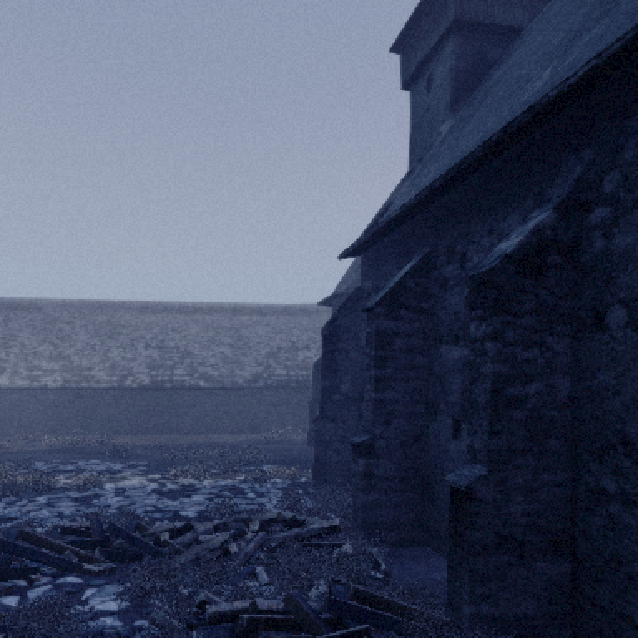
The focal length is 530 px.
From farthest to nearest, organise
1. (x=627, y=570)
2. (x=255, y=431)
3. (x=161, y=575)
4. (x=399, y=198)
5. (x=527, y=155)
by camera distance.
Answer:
(x=255, y=431)
(x=399, y=198)
(x=527, y=155)
(x=161, y=575)
(x=627, y=570)

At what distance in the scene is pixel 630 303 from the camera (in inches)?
252

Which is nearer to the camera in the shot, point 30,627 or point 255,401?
point 30,627

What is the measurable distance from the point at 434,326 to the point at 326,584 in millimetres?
5549

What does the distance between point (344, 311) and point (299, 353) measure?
830 inches

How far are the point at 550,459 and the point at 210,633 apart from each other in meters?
4.97

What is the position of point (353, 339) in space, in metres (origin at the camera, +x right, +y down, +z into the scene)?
(0.95, 0.71, 15.87)

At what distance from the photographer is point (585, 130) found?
7349mm

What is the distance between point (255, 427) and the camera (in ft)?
109

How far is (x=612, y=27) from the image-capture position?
763 centimetres

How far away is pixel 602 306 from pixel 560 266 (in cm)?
81

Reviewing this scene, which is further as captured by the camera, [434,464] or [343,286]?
[343,286]

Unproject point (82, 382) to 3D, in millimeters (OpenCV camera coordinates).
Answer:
(-14585, 4023, 31292)

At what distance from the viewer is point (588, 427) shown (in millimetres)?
6833

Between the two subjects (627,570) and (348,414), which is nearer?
(627,570)

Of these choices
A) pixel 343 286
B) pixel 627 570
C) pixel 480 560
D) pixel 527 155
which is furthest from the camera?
pixel 343 286

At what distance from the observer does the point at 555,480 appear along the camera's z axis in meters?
7.02

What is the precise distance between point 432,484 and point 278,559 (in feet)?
11.9

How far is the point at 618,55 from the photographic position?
6422mm

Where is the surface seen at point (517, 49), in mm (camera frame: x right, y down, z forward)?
(5037, -6841, 15069)

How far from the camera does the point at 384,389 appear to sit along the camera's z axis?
11.1 metres

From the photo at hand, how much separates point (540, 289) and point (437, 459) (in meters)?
4.79

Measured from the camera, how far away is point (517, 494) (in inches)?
271
